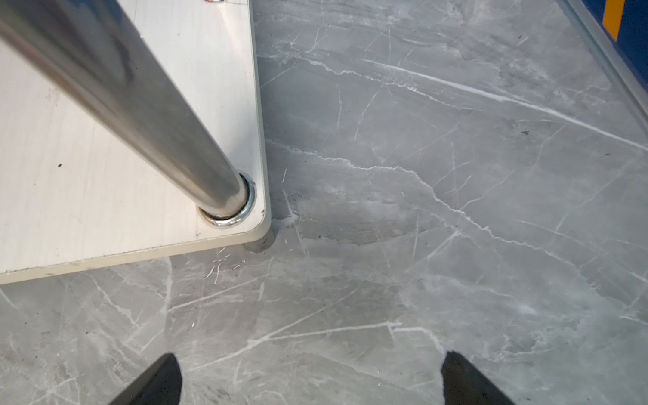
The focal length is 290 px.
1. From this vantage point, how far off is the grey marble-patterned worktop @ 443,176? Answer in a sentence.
The camera sees the grey marble-patterned worktop @ 443,176 at a depth of 22.4 centimeters.
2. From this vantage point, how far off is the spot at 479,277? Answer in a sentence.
The camera sees the spot at 479,277 at a depth of 19.8 centimeters.
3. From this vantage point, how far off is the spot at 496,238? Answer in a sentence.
The camera sees the spot at 496,238 at a depth of 20.7 centimeters.
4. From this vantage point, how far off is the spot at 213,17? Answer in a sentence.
The camera sees the spot at 213,17 at a depth of 19.7 centimeters.
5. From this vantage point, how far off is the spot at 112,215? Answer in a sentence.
The camera sees the spot at 112,215 at a depth of 14.9 centimeters.
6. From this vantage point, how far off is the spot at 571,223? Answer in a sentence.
The camera sees the spot at 571,223 at a depth of 20.9 centimeters.
